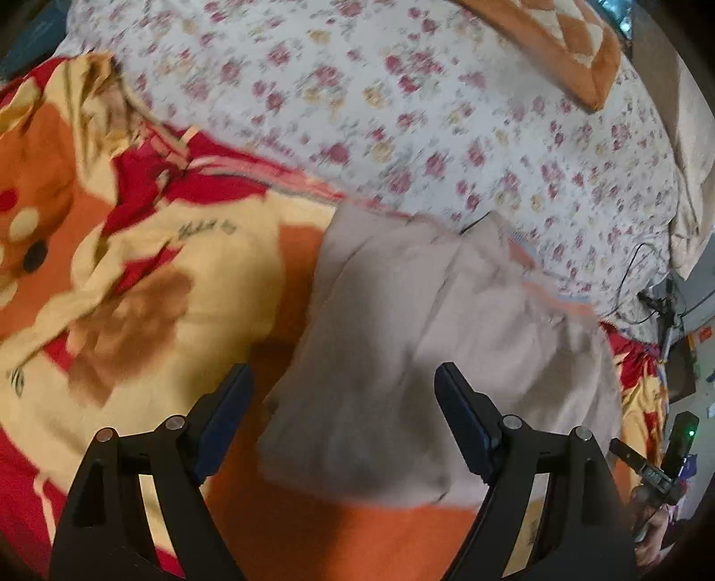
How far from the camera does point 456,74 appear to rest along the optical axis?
0.766ft

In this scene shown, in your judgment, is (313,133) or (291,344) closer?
(291,344)

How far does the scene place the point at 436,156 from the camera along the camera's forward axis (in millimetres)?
276

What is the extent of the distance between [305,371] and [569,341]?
221mm

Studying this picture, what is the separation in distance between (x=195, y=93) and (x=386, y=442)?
1.213ft

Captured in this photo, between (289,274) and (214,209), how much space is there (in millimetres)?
97

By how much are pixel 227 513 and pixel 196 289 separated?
14.1cm

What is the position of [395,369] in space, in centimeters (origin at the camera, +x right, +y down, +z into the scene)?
(2.7, 4.0, 14.0)

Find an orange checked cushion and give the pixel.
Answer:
(568, 40)

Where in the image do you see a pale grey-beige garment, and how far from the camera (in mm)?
[428,331], 156 mm

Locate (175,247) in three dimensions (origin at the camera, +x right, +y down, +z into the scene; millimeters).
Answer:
(-131, -35, 184)

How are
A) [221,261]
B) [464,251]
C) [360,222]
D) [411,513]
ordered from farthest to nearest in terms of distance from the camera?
[360,222] → [464,251] → [221,261] → [411,513]

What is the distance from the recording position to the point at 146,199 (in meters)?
0.201

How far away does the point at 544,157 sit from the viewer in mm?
287

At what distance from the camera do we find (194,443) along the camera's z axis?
0.205 ft

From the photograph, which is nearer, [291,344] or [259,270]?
[291,344]

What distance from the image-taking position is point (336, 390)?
130 mm

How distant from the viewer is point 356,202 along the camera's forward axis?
305mm

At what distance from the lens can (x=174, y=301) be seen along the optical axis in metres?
0.152
